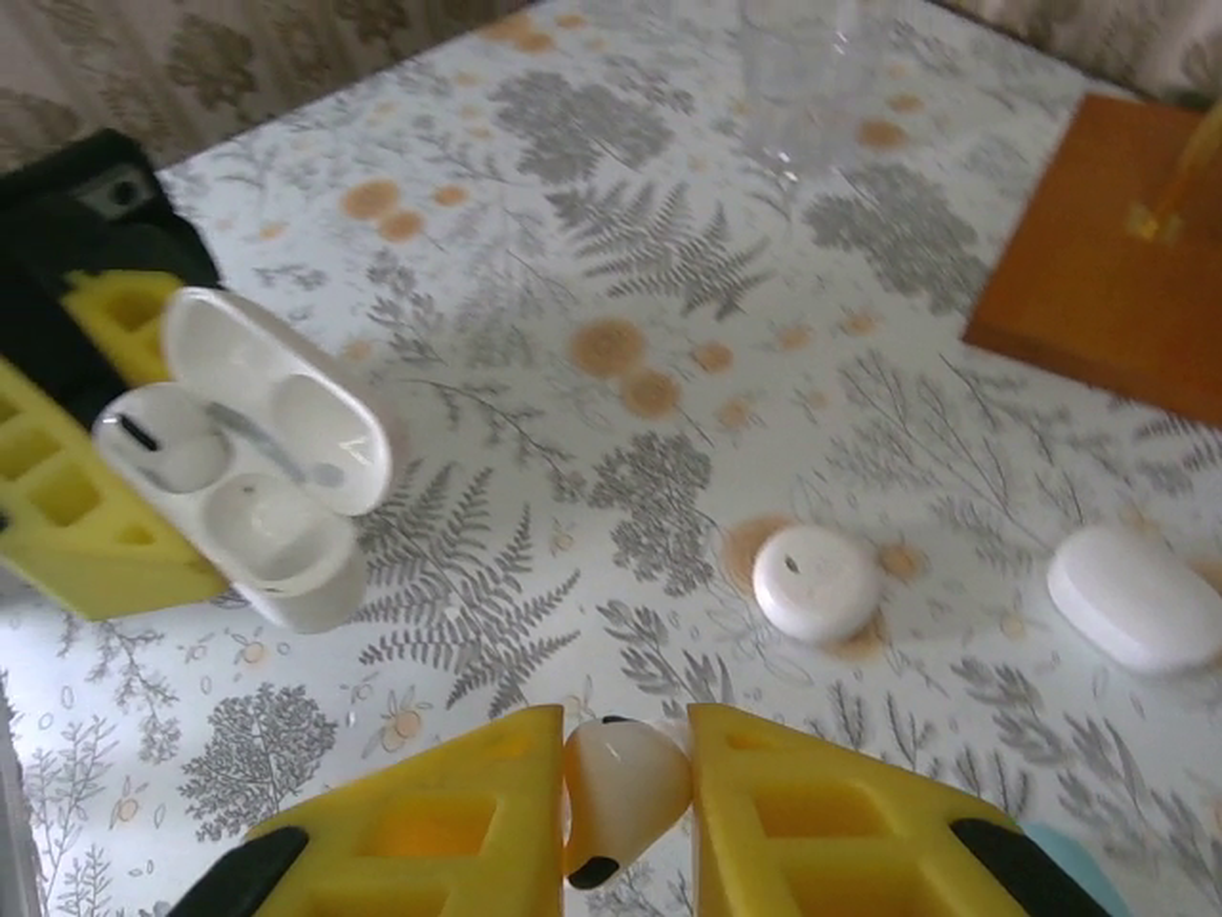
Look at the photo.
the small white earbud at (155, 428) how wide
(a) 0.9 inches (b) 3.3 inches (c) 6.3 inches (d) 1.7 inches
a
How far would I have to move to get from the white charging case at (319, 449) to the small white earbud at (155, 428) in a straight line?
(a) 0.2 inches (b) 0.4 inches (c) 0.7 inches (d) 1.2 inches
d
